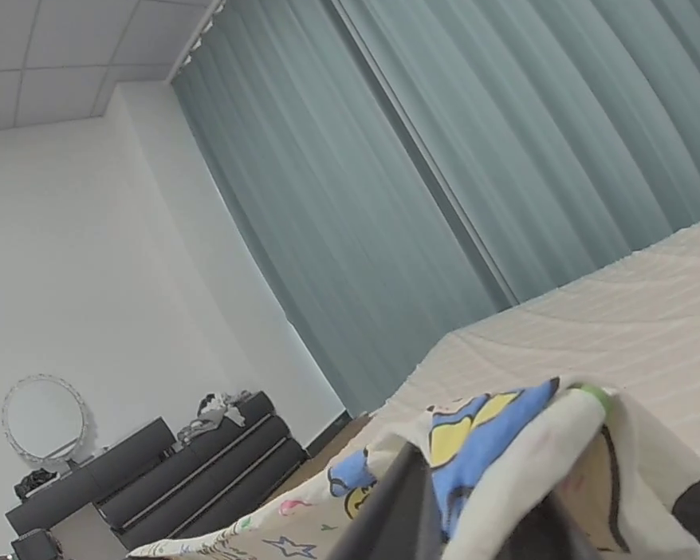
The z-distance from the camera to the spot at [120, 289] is two hundred seventy-four centimetres.
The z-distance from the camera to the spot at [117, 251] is two hundred eighty centimetres.
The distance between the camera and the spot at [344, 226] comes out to two hundred thirty-nine centimetres.
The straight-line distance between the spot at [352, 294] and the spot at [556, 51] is one hundred seventy-five centimetres.
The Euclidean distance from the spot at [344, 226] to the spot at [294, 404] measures one hundred twenty-seven centimetres.
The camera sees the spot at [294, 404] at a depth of two hundred eighty-four centimetres.
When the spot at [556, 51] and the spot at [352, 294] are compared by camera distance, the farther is the spot at [352, 294].
